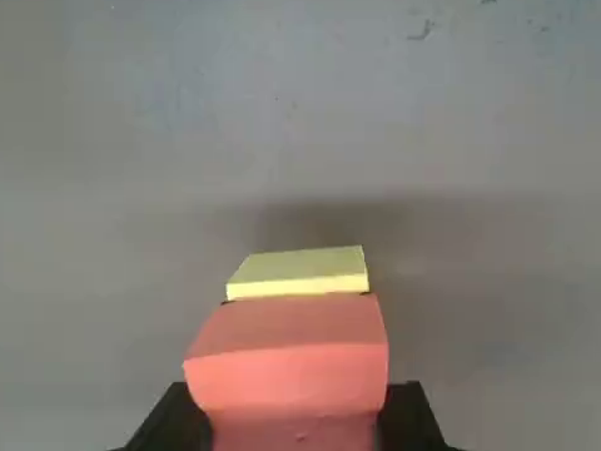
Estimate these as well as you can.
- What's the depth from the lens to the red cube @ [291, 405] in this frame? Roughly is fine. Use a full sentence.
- By my estimate, the red cube @ [291, 405] is 13 centimeters from the camera.
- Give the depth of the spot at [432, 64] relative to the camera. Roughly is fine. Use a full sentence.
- Along the camera's viewing axis, the spot at [432, 64] is 24 centimeters out.
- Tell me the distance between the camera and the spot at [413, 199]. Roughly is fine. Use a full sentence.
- By my estimate, the spot at [413, 199] is 26 centimeters from the camera.
